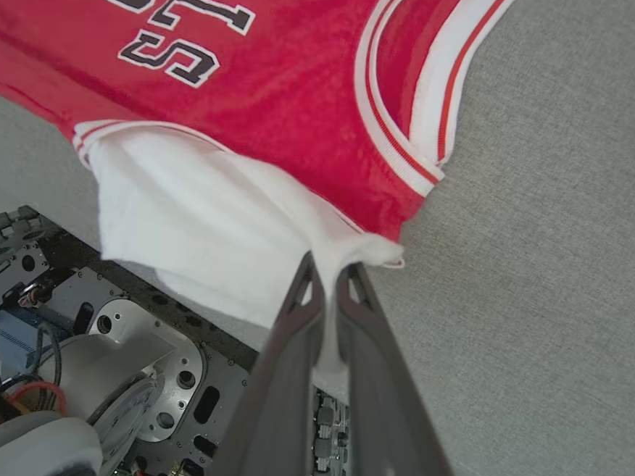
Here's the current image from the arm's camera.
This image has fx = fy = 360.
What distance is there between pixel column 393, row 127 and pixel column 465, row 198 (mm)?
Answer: The distance is about 56 millimetres.
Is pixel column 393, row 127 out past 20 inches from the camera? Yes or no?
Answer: No
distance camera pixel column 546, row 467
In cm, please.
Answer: Roughly 21.7 centimetres.
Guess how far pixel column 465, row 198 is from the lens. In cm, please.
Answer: Approximately 19.6 centimetres.
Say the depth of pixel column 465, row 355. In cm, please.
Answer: The depth is 21.3 centimetres.
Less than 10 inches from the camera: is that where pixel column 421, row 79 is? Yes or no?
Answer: Yes
